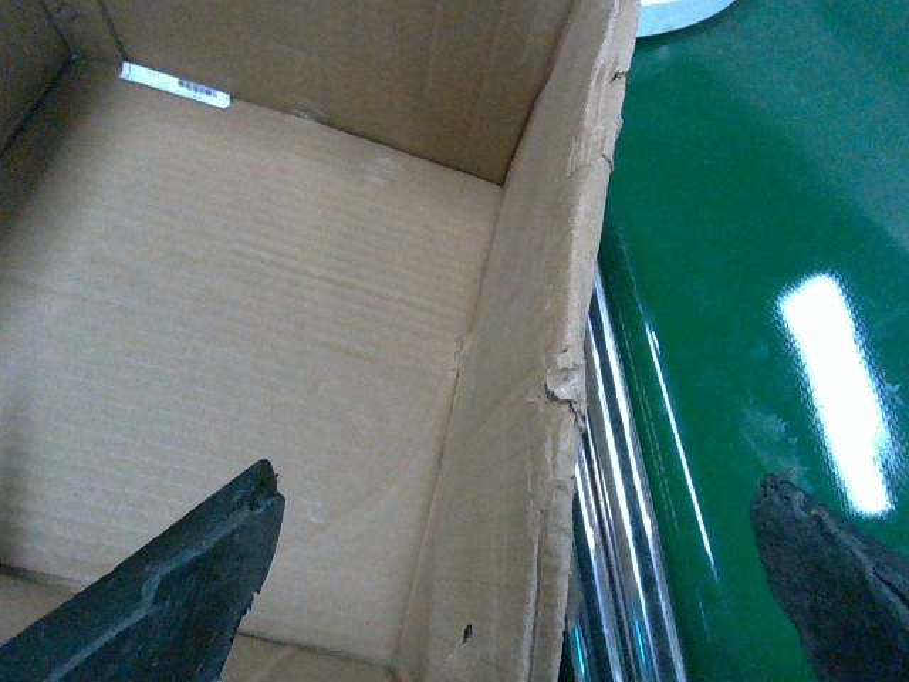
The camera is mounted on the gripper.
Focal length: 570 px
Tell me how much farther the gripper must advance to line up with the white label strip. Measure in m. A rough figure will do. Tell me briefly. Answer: 0.33 m.
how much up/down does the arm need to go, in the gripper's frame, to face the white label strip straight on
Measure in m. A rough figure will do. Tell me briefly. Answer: It's 0.05 m up.
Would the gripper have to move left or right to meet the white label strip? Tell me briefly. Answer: Left, no doubt.
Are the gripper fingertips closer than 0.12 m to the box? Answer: Nope.
